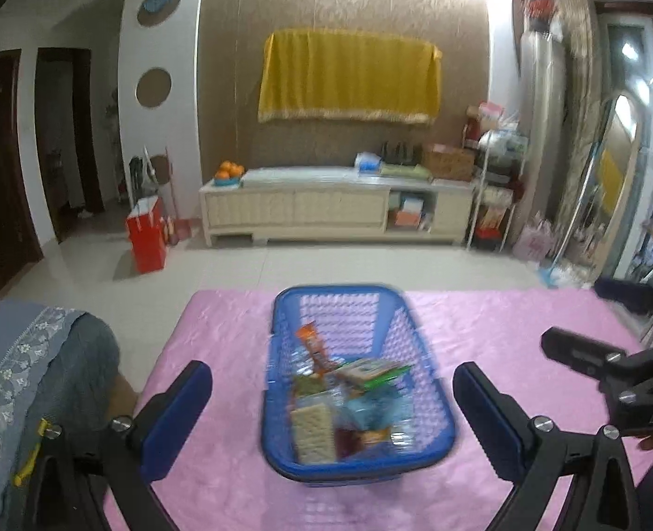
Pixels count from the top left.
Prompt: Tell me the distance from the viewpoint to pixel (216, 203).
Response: about 1.61 metres

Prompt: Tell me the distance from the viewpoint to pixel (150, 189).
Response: about 1.72 metres

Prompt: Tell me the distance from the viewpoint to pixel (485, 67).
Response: about 1.48 metres

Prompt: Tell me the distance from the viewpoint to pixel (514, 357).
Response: about 0.43 metres

